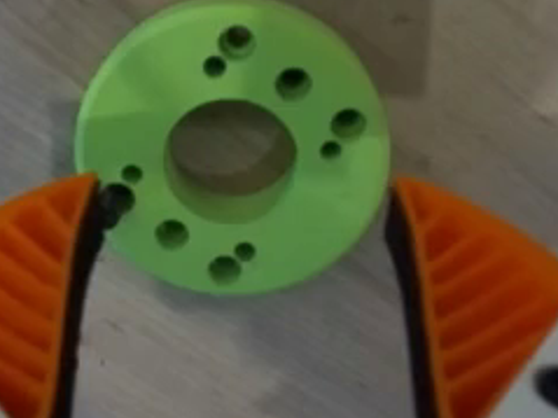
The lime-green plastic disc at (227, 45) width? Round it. That'd be about 3in.
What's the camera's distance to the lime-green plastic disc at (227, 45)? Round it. 9in from the camera.
